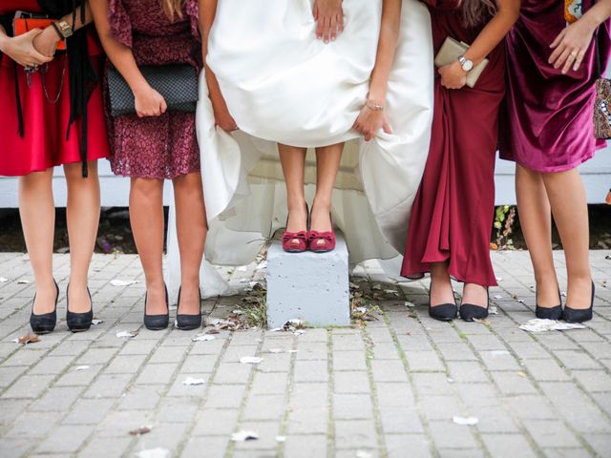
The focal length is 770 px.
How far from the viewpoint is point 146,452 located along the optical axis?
6.80 ft

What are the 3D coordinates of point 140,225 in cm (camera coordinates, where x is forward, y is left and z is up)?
(324, 69, 1)

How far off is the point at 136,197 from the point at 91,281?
1.51m

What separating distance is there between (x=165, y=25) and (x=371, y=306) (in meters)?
1.57

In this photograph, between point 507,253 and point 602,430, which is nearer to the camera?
point 602,430

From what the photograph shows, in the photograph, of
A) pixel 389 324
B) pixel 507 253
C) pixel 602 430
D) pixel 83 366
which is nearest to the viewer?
pixel 602 430

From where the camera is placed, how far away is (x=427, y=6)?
331cm

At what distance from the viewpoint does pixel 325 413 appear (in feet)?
7.64

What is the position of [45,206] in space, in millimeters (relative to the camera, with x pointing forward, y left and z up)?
(3246, 1094, 94)

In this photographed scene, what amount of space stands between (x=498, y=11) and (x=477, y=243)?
3.23ft

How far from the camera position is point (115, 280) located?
14.9ft

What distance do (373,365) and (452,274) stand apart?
808 millimetres

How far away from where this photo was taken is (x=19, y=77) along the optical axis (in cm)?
312

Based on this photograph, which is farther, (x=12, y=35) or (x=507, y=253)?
(x=507, y=253)

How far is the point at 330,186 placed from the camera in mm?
3371

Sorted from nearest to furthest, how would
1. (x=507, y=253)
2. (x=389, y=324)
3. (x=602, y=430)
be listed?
1. (x=602, y=430)
2. (x=389, y=324)
3. (x=507, y=253)

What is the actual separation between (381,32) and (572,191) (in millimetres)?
1043

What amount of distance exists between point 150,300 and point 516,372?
5.12ft

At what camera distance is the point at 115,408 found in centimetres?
240

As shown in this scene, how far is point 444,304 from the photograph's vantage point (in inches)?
134

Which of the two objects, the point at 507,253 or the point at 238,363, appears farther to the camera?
the point at 507,253

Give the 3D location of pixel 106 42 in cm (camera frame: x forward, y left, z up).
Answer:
(305, 79, 74)

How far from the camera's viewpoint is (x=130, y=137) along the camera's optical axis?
315cm
